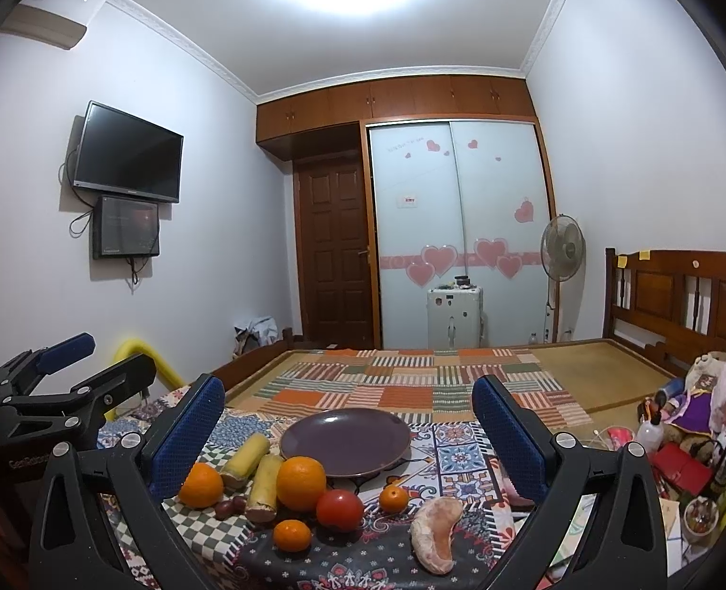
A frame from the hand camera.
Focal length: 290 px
Straight-line distance, the empty purple plate at [345, 441] to the pomelo segment at [436, 533]?
A. 0.96m
B. 0.23m
C. 0.47m
=> B
Tell me how far into the scene the empty purple plate at [345, 441] sits, measured from the camera.
A. 0.41m
B. 0.98m
C. 1.51m
D. 0.64m
=> A
distance camera the tomato at [340, 510]
A. 0.12m
B. 0.23m
C. 0.44m
=> B
What's the distance to the point at [364, 154] from the camera position?
A. 3.12m
B. 2.21m
=> B
how far away is the point at [329, 73] from the camera in this shot
A. 4.44m
B. 2.05m
=> B
How far back from the lens is the pomelo segment at [436, 533]?
A. 0.95m
B. 0.34m
C. 0.57m
D. 0.21m
=> D
